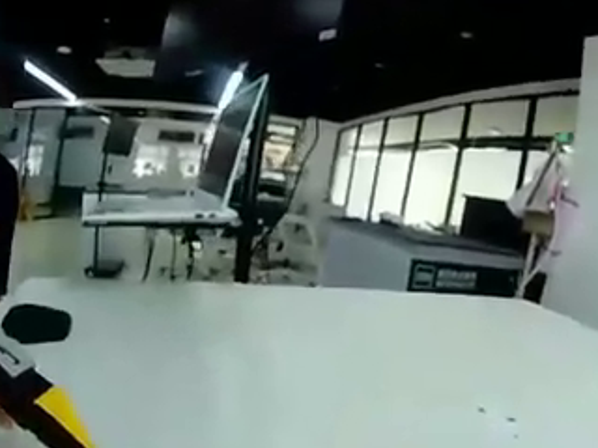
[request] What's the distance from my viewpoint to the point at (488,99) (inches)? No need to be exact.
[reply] 162in
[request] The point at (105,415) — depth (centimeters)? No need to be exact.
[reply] 28cm
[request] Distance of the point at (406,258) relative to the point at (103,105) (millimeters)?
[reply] 4997mm
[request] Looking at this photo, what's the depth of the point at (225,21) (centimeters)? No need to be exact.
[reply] 76cm
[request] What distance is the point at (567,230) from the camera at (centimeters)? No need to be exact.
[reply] 230cm
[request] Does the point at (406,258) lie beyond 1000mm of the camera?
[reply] yes
